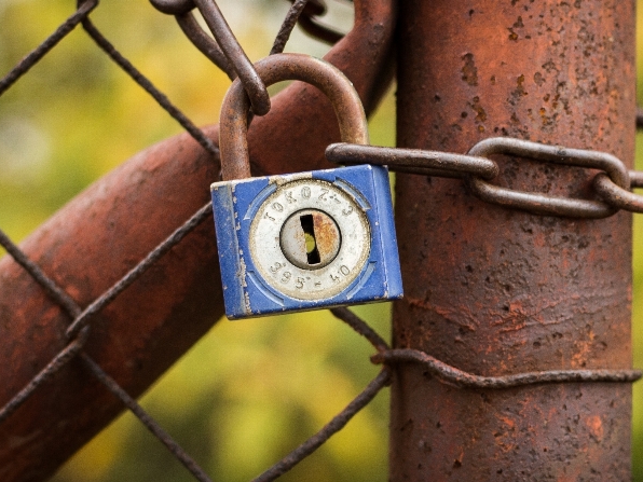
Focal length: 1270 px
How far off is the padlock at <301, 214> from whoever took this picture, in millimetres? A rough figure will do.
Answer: 285 millimeters
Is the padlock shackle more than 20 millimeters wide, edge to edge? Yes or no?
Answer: yes
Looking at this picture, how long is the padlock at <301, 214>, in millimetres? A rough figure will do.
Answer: 57 millimeters
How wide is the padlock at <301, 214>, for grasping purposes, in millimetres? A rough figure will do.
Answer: 40 millimeters
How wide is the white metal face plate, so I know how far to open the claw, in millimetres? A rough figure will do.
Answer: 27 millimeters
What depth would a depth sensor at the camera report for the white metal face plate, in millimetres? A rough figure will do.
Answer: 283 millimeters
